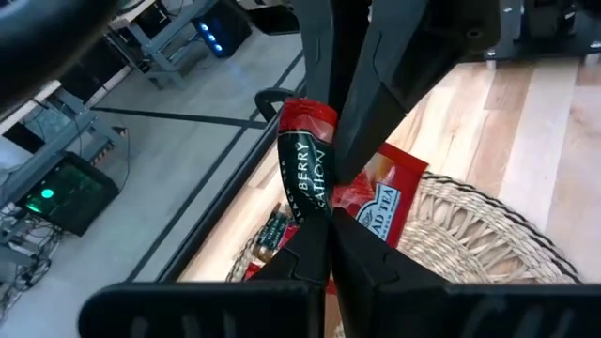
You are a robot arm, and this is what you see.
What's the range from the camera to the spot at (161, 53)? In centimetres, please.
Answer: 295.4 centimetres
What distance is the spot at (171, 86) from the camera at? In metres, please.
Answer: 3.406 metres
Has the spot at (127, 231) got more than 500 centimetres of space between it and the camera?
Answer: nope
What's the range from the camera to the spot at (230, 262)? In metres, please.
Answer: 0.422 metres
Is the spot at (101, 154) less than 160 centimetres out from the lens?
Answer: nope
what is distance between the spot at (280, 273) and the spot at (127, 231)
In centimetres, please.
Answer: 232.4 centimetres
